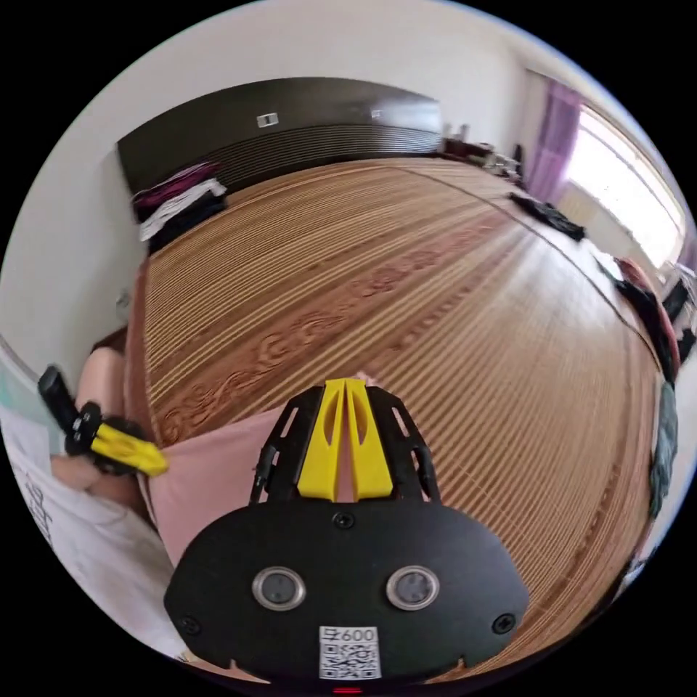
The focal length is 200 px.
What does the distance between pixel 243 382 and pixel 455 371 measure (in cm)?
32.2

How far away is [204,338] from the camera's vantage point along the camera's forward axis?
0.34m

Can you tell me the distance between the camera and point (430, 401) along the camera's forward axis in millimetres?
263

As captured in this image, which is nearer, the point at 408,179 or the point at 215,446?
the point at 215,446

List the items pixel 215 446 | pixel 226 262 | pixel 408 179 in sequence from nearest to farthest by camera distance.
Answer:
1. pixel 215 446
2. pixel 226 262
3. pixel 408 179

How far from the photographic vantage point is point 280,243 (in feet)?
1.52

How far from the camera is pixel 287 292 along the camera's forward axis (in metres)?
0.38

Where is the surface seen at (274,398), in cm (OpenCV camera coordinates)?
(-9.9, 5.9, 27.7)

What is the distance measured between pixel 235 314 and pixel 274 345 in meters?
0.12

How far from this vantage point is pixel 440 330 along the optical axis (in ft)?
1.04

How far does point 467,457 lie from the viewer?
0.727 feet

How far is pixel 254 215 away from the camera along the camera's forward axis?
0.58 metres

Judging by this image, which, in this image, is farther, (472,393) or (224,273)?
(224,273)

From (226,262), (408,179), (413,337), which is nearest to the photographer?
(413,337)

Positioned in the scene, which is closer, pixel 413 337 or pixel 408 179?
pixel 413 337

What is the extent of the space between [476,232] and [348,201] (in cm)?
42.5

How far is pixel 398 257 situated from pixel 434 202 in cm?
42.3

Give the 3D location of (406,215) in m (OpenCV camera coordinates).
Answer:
(0.187, -0.426, 0.516)

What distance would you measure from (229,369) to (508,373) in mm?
456

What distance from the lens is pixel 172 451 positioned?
21.8 cm

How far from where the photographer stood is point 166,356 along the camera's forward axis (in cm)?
31.8

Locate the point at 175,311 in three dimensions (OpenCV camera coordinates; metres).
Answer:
(-0.397, -0.107, 0.377)

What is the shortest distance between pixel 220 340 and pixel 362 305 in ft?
0.86
